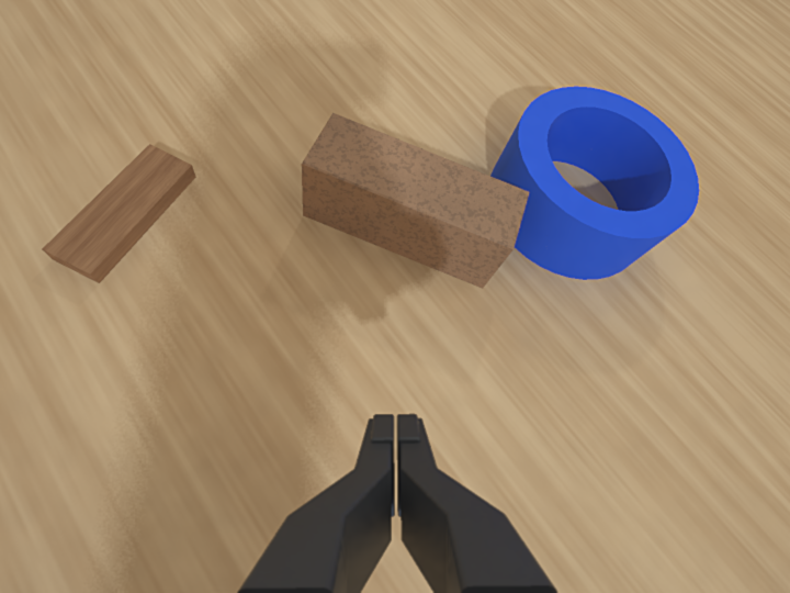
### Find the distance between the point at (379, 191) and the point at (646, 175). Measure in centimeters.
18

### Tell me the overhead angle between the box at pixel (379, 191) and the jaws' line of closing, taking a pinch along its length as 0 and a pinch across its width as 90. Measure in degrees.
20

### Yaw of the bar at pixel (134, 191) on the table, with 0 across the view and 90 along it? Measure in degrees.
65

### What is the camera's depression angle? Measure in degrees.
63

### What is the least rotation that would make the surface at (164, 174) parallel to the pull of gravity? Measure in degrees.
90

